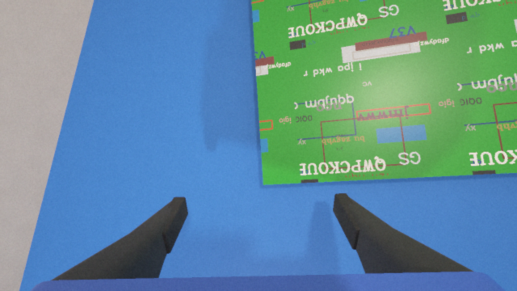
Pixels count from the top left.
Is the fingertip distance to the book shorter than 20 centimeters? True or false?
true
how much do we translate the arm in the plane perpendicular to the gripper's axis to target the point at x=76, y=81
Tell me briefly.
Shift it 16.8 centimeters left and 6.0 centimeters up.
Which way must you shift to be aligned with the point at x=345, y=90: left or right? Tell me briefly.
I'm going with right.
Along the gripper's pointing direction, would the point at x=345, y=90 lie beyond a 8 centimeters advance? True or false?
false
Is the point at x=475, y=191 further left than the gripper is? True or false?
false
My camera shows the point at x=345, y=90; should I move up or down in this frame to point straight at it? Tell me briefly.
Up, in the image.
